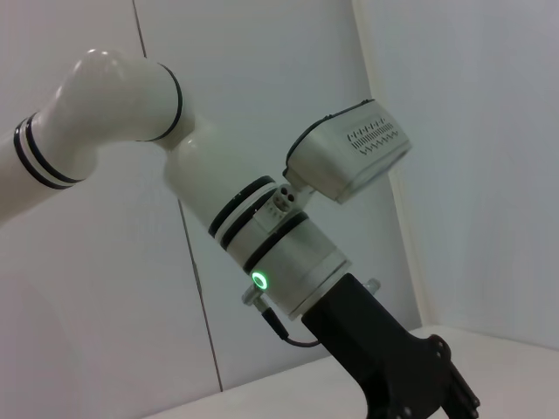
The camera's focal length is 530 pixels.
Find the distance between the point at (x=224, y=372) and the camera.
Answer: about 81.1 cm
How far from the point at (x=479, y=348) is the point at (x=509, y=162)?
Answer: about 26.6 cm
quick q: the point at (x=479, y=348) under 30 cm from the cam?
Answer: no
